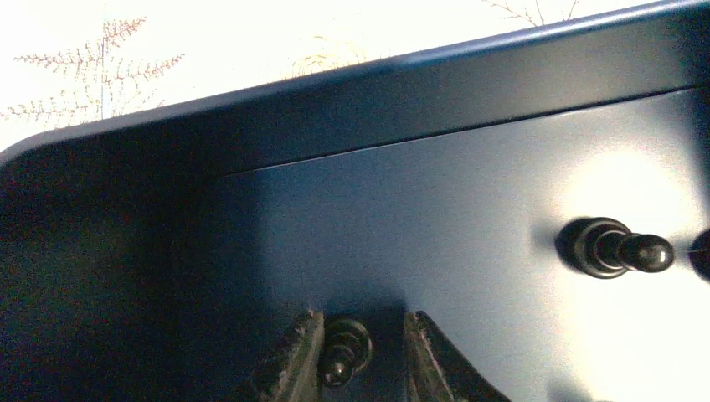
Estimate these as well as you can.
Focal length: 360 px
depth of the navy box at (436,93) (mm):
63
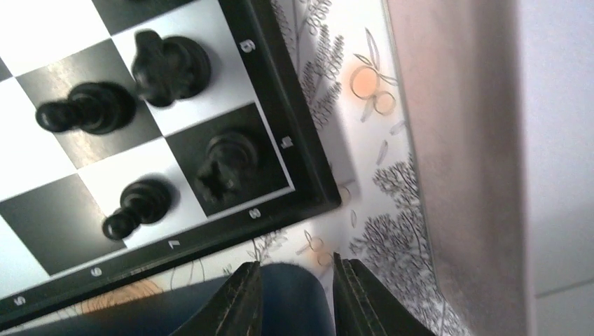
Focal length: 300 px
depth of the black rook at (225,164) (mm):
101
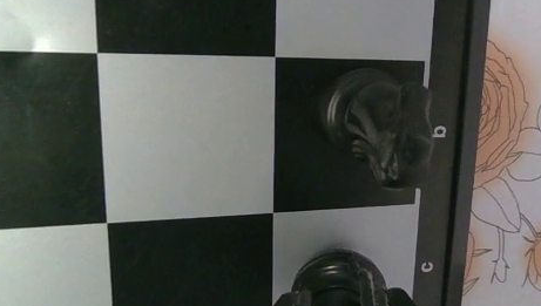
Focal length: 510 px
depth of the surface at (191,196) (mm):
101
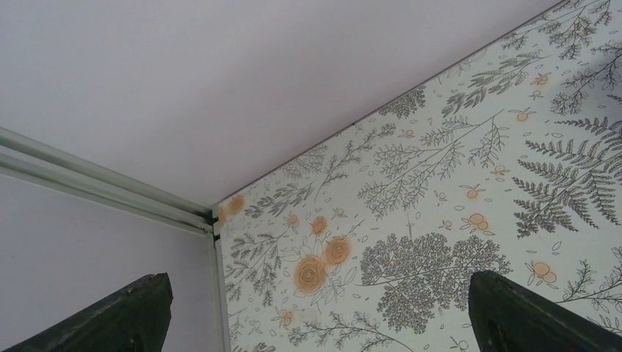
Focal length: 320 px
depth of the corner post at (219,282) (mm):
424
